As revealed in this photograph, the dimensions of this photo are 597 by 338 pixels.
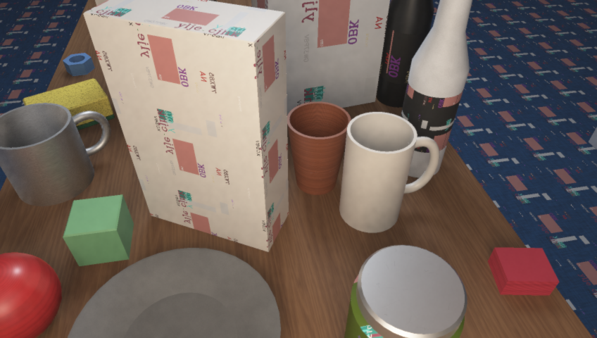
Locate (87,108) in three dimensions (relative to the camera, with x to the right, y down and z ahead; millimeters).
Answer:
(-288, -83, 586)

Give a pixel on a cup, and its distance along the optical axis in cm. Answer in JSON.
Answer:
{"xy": [317, 151], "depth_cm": 44.9}

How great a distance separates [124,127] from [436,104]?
314 millimetres

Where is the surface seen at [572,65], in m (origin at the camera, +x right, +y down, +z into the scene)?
(1.292, -0.489, 2.017)

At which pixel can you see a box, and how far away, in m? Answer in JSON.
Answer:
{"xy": [201, 110], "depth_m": 0.346}

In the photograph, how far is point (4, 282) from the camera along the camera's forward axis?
332 millimetres

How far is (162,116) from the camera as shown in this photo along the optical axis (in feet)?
1.206

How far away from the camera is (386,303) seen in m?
0.263

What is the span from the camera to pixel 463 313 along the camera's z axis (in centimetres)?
25.9

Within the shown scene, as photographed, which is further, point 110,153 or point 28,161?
point 110,153

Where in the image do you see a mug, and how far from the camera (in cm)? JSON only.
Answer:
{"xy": [51, 158], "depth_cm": 45.7}

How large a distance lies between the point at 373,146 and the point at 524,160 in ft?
4.125

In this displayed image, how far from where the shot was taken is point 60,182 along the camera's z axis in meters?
0.477

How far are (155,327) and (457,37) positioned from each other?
39.1cm

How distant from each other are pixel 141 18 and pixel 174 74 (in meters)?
0.046

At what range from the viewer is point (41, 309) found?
0.345 metres

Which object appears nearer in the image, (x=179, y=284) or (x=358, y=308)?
(x=358, y=308)

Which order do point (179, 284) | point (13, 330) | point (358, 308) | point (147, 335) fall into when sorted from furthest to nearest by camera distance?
point (179, 284) > point (147, 335) > point (13, 330) > point (358, 308)

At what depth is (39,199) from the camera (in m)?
0.482

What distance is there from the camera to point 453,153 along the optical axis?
56.2cm

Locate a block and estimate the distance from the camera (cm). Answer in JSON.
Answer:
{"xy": [99, 230], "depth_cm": 40.1}
